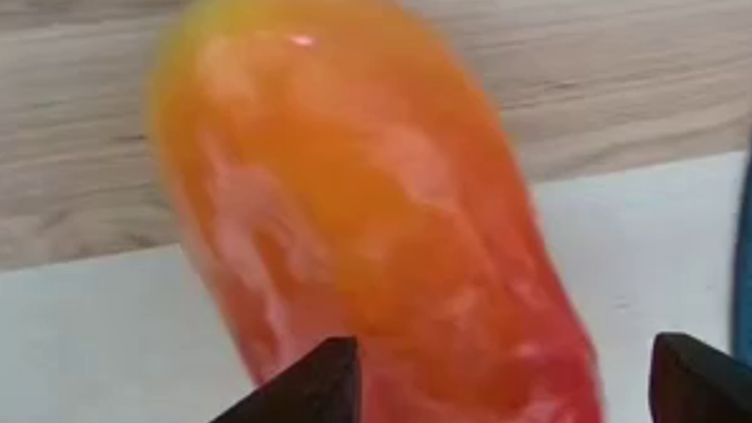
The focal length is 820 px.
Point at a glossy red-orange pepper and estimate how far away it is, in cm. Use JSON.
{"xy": [325, 132], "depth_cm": 12.2}
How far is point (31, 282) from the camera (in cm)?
15.8
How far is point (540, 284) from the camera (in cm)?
13.5
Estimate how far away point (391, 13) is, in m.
0.132
